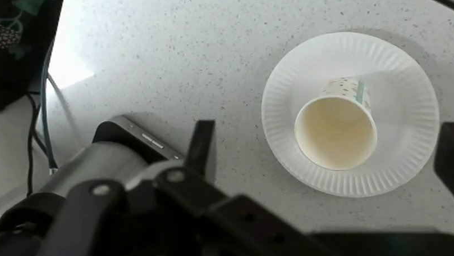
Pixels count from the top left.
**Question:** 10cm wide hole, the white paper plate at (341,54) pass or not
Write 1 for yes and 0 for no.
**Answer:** 0

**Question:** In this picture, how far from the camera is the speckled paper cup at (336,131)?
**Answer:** I'd say 48cm.

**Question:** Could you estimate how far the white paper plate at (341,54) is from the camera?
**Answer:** Roughly 51cm from the viewpoint.

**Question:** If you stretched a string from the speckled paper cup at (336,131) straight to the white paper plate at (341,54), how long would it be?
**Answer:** Somewhere around 10cm.

